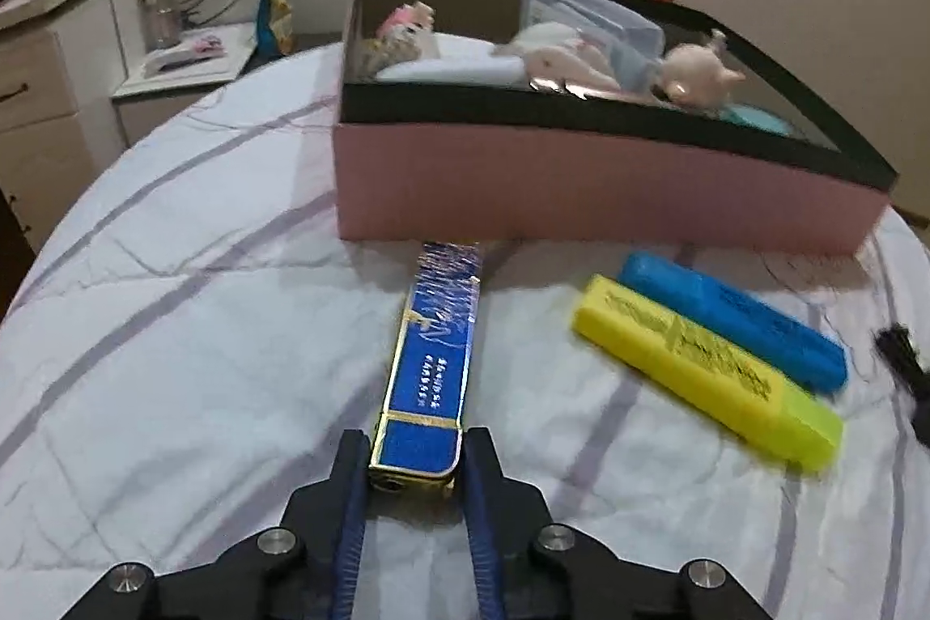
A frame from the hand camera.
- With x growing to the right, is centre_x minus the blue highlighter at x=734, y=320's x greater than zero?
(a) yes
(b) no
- (b)
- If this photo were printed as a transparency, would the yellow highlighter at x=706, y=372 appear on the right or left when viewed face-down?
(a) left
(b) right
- (a)
